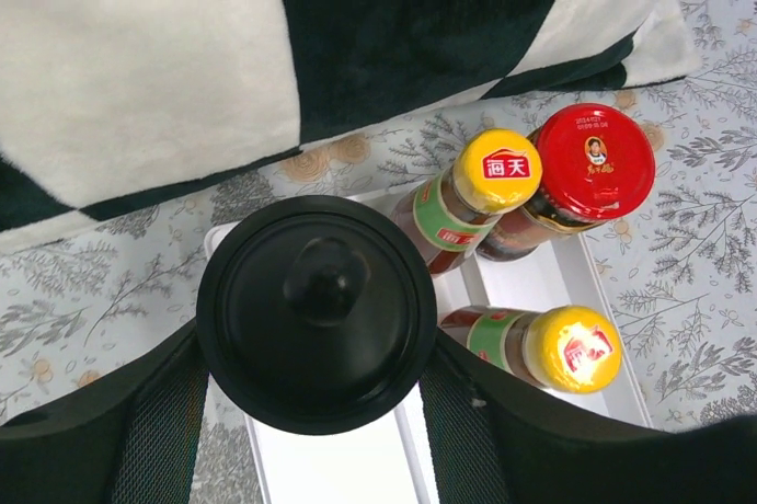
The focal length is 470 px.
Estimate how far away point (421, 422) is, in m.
0.350
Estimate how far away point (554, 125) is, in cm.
25.0
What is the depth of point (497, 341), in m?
0.210
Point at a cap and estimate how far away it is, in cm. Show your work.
Pixel: (496, 167)
Opposite edges: (468, 201), (528, 141)
Span in pixels = √((528 - 468)² + (201 - 141)²) = 85 px
Real span ≈ 3.3 cm
Depth = focal length × real span / span in pixels = 470 × 3.3 / 85 = 18.2 cm
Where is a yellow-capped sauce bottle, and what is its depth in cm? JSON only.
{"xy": [451, 208], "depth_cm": 21.0}
